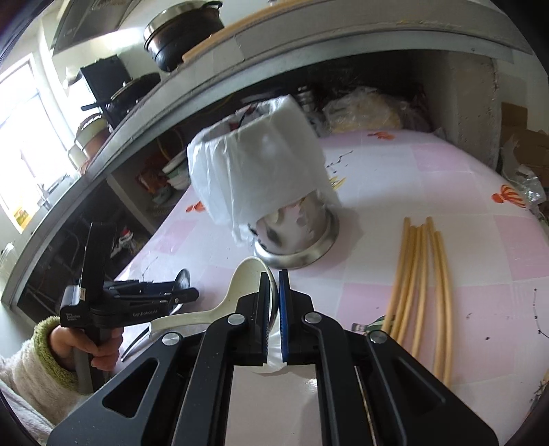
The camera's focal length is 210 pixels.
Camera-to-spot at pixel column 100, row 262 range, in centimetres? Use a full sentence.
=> The depth of the spot at pixel column 100, row 262 is 15.0 cm.
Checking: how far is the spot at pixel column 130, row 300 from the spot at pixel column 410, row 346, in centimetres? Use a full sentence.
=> The 3D distance between the spot at pixel column 130, row 300 and the spot at pixel column 410, row 346 comes to 26.4 cm.
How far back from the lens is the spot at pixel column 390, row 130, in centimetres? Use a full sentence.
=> From the look of it, the spot at pixel column 390, row 130 is 38.3 cm from the camera.
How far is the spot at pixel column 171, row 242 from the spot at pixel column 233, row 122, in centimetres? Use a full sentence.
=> The real-world distance between the spot at pixel column 171, row 242 and the spot at pixel column 233, row 122 is approximately 28.7 cm.
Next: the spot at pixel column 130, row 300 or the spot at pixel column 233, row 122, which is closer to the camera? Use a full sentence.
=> Of the spot at pixel column 130, row 300 and the spot at pixel column 233, row 122, the shallower in depth is the spot at pixel column 130, row 300.
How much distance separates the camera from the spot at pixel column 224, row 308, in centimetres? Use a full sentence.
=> The distance between the lens and the spot at pixel column 224, row 308 is 14.6 cm.
